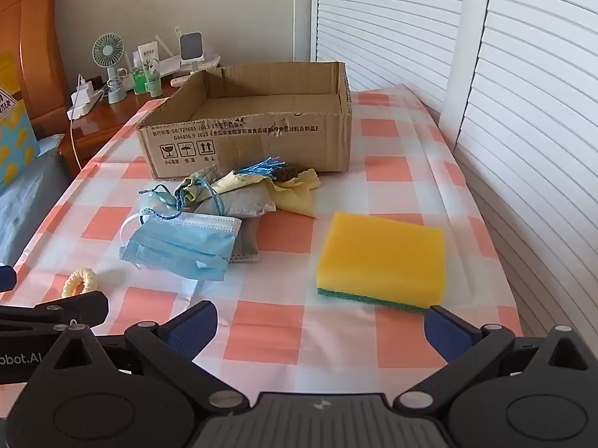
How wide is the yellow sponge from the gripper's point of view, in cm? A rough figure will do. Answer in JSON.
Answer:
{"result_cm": 10}
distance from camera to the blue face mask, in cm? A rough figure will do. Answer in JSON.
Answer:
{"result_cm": 25}
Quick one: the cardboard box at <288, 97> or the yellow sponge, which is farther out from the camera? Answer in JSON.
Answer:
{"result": "cardboard box"}
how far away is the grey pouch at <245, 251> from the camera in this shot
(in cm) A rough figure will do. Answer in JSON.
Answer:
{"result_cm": 28}
